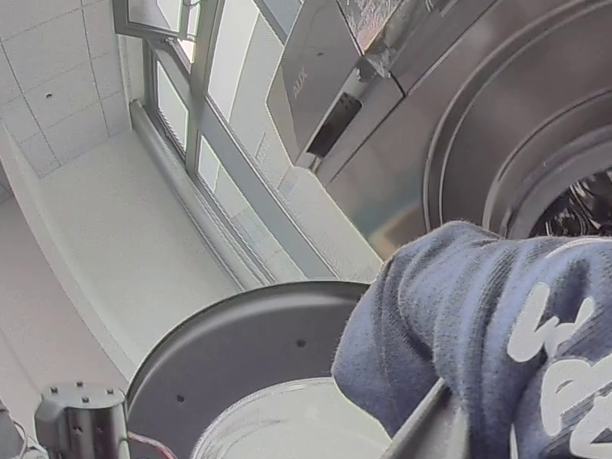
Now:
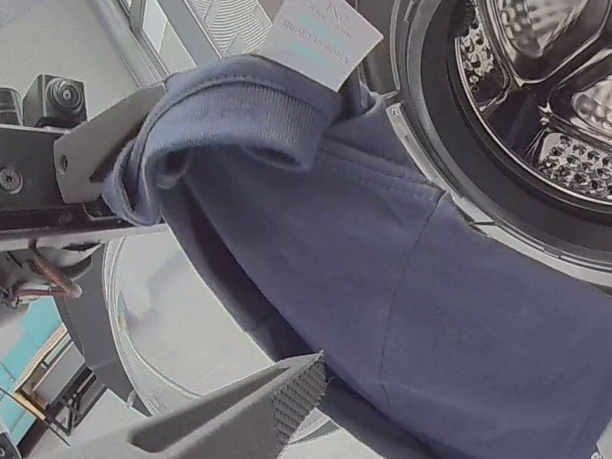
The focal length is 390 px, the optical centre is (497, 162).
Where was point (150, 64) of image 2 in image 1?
[208, 207]
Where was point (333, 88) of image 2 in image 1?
moved
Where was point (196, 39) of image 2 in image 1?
[250, 182]
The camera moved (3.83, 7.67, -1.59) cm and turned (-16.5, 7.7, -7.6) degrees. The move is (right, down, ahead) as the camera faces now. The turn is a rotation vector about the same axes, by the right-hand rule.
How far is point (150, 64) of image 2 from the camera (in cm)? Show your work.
Same point in image 1: (208, 207)
Lens distortion: too large to triangulate
Depth by eye ≈ 279.2 cm
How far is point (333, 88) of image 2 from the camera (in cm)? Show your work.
Same point in image 1: it moved, so can't triangulate
Depth by eye ≈ 12.1 cm
